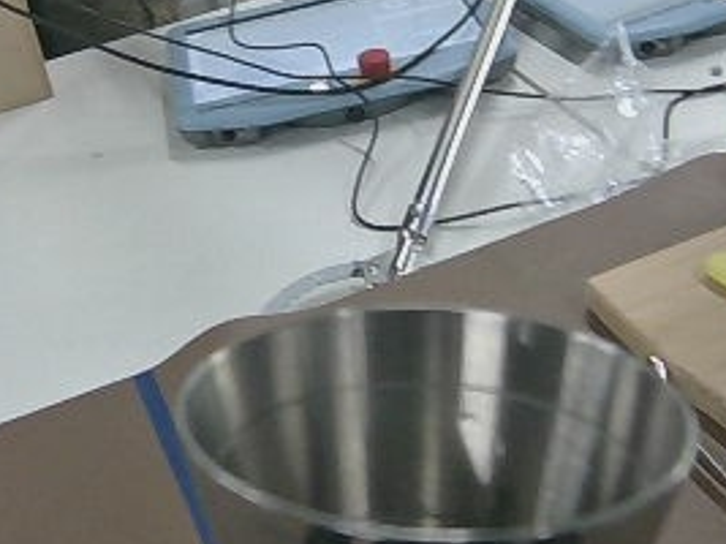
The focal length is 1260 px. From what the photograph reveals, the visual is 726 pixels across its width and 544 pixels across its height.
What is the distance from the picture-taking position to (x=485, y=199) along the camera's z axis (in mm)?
933

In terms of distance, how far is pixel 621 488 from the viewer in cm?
22.1

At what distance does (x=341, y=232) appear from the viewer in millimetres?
938

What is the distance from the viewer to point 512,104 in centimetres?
104.4

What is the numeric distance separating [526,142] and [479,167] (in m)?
0.043

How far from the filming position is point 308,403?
0.234 meters

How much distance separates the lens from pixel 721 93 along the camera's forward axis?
1008 mm

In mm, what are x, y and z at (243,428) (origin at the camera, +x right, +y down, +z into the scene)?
(-21, 27, 223)

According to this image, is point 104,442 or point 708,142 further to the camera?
point 708,142

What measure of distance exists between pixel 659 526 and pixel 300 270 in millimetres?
719

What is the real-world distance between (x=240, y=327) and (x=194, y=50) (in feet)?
1.832

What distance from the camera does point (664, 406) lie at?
217mm

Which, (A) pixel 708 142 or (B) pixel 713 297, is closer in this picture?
(B) pixel 713 297

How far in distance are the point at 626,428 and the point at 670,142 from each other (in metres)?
0.768

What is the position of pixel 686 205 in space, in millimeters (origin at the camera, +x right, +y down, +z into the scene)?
(175, -37, 692)

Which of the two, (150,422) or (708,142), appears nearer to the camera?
(150,422)

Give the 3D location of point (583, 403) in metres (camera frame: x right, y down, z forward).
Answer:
(0.039, 0.023, 0.231)

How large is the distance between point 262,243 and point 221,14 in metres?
0.367

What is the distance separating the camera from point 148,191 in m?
1.028

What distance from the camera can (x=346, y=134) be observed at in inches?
41.44

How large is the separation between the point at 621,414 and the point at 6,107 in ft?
3.426
